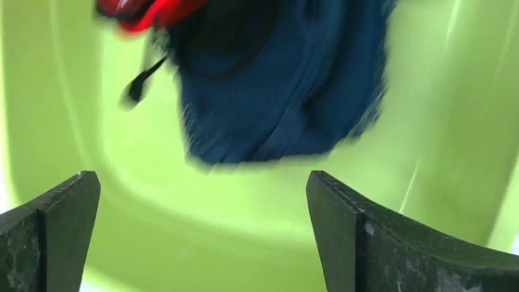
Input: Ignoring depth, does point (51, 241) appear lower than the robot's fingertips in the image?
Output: Yes
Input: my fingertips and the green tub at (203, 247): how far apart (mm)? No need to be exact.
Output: About 139 millimeters
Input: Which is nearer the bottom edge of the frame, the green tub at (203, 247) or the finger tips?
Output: The green tub at (203, 247)
